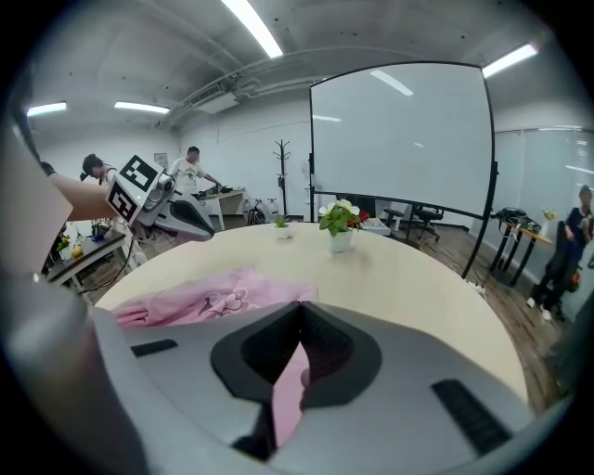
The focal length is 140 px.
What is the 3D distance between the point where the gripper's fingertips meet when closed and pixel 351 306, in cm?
16.4

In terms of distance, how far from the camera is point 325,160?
974 millimetres

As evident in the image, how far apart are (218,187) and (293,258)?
3.140 meters

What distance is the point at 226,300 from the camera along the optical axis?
229mm

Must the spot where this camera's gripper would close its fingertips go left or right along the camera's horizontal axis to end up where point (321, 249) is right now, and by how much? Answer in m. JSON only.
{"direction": "right", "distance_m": 0.066}

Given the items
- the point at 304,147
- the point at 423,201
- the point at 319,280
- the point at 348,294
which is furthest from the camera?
the point at 304,147

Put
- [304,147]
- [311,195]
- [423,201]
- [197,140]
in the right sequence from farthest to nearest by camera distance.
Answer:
[197,140] → [304,147] → [311,195] → [423,201]

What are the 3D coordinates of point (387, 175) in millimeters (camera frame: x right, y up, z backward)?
(523, 362, -746)

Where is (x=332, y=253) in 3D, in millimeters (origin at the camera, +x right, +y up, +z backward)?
(87, -55, -393)

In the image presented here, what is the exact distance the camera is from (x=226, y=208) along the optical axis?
139.21 inches

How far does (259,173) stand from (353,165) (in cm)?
266.9

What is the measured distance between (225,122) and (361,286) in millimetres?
4338

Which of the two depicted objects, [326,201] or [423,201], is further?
[326,201]

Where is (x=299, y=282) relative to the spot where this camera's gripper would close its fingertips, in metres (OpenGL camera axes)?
(0.001, -0.048, -0.179)

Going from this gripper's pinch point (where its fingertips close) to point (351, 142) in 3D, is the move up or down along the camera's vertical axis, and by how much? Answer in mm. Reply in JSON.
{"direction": "up", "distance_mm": 667}

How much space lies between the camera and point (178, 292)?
223 millimetres

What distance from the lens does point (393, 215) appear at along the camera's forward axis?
3.943 feet

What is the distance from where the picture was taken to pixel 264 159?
283.5 cm

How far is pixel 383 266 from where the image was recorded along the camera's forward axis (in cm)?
31.9

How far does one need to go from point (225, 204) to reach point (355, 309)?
4.070 m

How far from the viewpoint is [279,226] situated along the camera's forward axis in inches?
19.51

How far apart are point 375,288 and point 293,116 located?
11.025ft

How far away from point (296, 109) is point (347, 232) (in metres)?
3.250

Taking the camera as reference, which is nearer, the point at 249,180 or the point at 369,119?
the point at 369,119

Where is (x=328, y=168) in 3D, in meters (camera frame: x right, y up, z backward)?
(0.193, 0.496, -0.982)

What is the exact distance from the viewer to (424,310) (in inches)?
7.27

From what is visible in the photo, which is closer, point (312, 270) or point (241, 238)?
point (312, 270)
